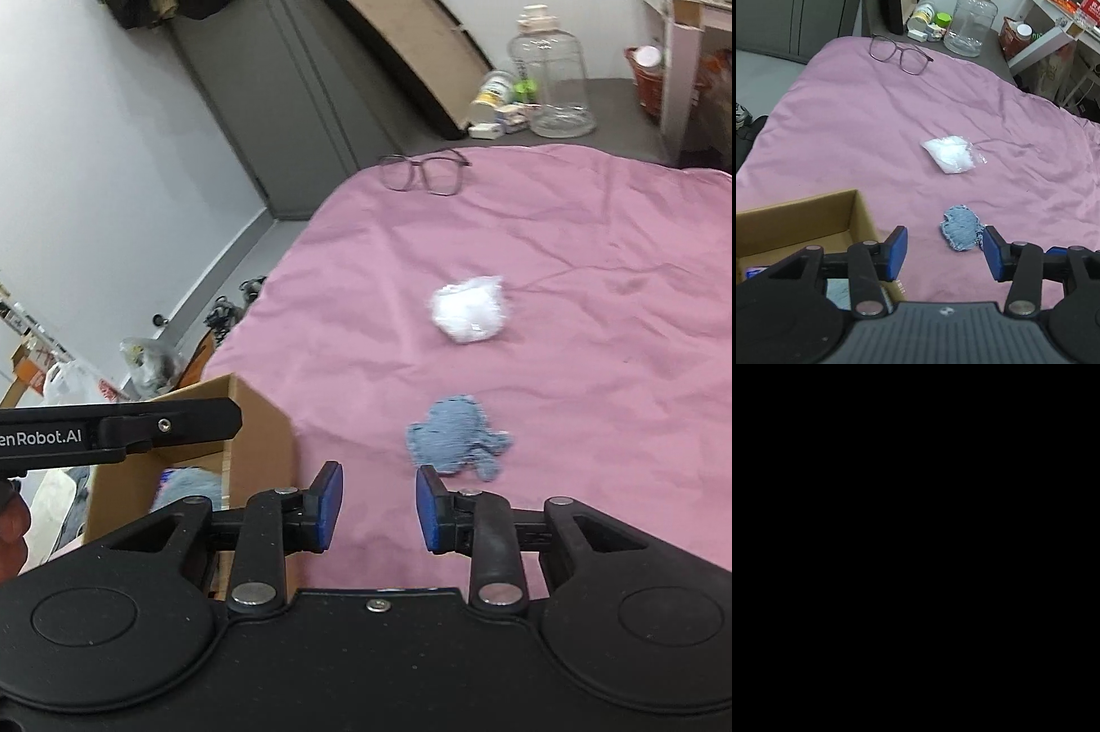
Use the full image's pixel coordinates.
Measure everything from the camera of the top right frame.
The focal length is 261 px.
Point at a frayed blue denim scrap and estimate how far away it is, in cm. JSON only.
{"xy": [961, 232], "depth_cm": 32.1}
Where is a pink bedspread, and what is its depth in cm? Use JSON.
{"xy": [1018, 111], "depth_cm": 55.3}
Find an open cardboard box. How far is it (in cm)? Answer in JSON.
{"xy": [784, 216], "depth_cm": 19.6}
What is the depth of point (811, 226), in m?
0.233
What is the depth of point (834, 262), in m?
0.086
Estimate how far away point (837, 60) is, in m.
0.447
